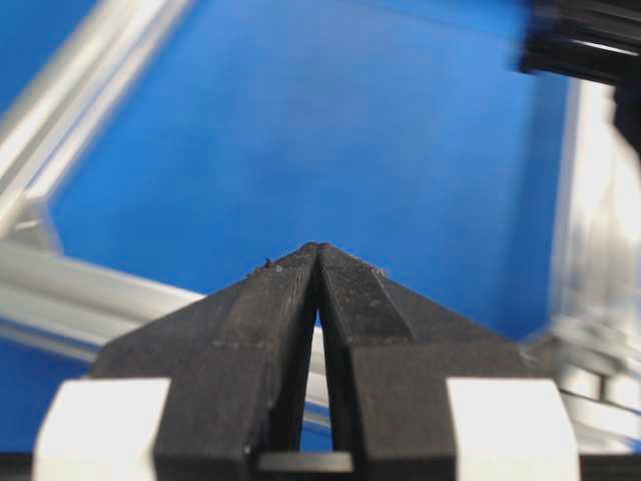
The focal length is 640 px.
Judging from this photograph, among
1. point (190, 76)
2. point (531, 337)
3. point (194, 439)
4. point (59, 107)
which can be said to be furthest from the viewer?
point (190, 76)

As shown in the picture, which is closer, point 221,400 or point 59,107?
point 221,400

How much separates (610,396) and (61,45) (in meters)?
0.33

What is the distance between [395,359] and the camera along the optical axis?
73 mm

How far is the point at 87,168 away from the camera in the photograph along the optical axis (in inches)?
12.30

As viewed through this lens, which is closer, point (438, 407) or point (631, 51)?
point (438, 407)

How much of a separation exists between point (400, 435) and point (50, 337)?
0.21 m

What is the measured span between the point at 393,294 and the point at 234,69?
0.927ft

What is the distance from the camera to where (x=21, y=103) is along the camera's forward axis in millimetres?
303

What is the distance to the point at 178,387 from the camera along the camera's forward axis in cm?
6.9

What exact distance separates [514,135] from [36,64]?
10.43 inches

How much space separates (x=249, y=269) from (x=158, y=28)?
0.527 ft

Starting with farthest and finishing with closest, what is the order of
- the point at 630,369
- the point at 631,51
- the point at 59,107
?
the point at 59,107 → the point at 630,369 → the point at 631,51

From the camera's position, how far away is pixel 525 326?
27.8 centimetres

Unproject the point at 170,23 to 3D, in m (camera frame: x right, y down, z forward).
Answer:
(-0.080, -0.123, 0.369)

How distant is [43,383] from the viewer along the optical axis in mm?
248

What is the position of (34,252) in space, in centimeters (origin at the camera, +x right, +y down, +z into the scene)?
(-11.0, 0.6, 25.5)

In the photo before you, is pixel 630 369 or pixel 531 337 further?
pixel 531 337

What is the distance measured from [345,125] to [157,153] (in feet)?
0.33

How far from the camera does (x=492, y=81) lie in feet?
1.21

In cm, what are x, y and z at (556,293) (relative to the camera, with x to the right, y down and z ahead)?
(10.9, 2.5, 28.1)

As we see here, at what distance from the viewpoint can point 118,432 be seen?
0.06 m

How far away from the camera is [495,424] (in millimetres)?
64
